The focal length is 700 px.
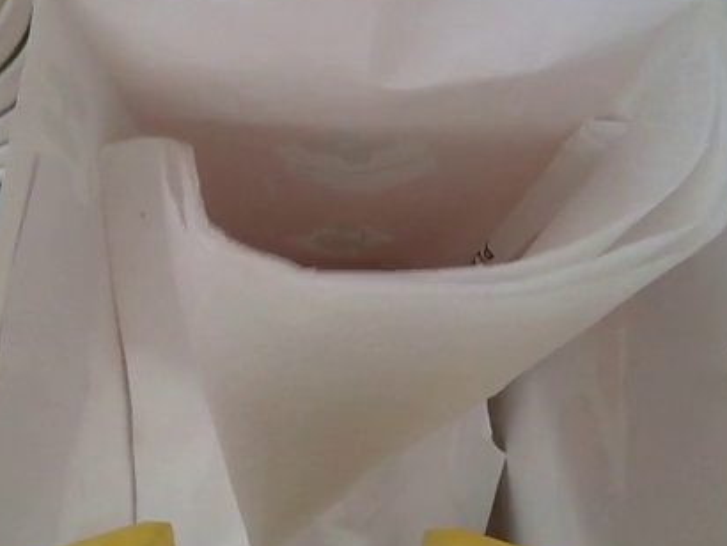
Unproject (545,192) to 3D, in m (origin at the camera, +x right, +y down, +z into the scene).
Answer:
(0.043, -0.019, 0.173)

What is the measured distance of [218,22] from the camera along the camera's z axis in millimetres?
120

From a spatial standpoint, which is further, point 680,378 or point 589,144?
point 589,144

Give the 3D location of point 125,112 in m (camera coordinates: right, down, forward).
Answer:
(-0.048, -0.032, 0.137)

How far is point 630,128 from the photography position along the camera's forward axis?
0.140 m

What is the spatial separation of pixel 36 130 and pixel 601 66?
0.101 metres

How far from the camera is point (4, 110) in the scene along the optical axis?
0.794 feet

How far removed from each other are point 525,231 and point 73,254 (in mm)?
113

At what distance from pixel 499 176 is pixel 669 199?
5.3 cm

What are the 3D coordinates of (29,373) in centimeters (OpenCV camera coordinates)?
(-5.7, 1.7, 11.4)

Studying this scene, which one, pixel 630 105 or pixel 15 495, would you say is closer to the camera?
pixel 15 495

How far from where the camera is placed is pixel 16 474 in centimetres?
11.2

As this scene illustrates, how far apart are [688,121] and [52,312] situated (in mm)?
115

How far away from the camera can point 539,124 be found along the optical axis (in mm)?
150

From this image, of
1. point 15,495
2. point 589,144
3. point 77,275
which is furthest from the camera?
point 589,144

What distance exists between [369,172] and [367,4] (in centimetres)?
5.3

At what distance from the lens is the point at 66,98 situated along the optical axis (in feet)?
0.387

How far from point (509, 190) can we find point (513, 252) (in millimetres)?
23

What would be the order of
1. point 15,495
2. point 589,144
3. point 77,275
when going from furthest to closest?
1. point 589,144
2. point 77,275
3. point 15,495

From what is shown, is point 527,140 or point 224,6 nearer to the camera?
point 224,6

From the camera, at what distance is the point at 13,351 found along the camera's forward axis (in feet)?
0.356

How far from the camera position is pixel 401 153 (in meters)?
0.159

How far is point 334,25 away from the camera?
0.122 m
